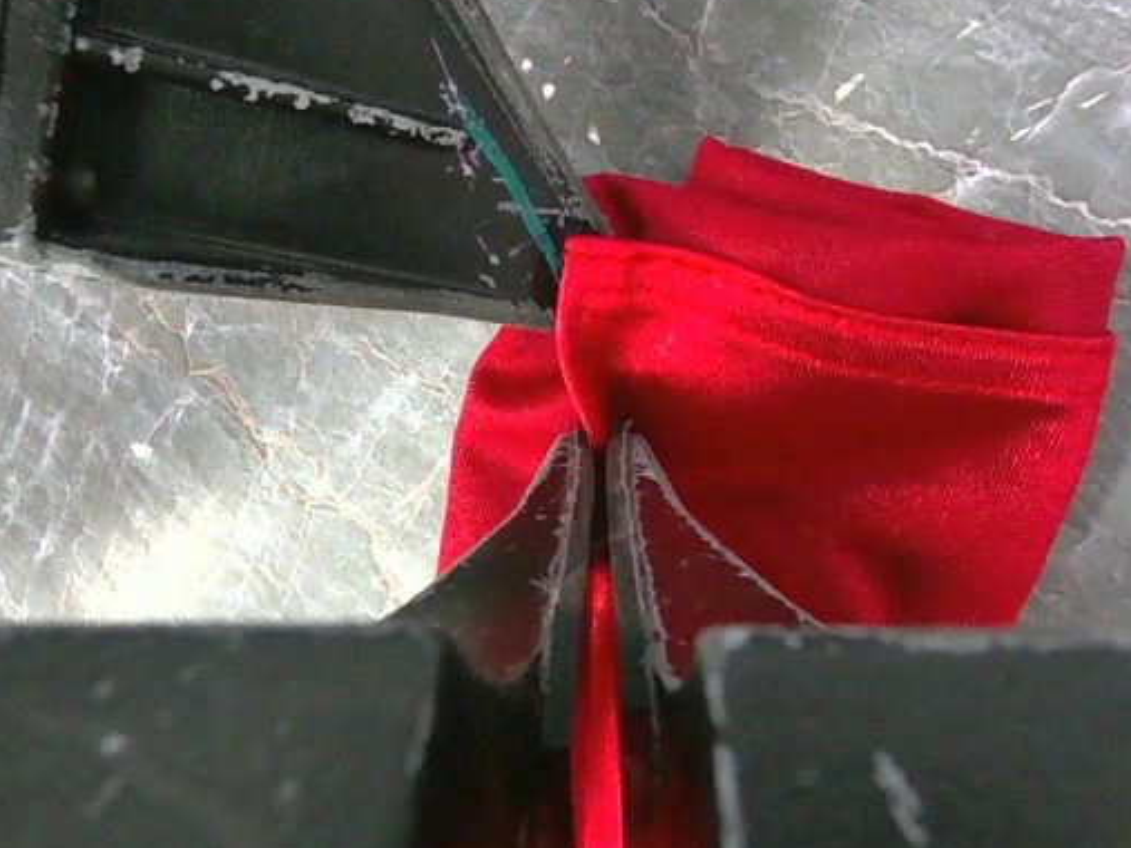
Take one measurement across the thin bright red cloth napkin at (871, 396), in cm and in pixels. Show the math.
True span ≈ 9.8 cm
Opposite edges: (491, 342), (1094, 428)
Span in the image = √((1094 − 491)² + (428 − 342)²) = 609 px
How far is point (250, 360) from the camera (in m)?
0.212
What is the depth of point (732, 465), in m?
0.146
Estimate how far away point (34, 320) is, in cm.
24.7
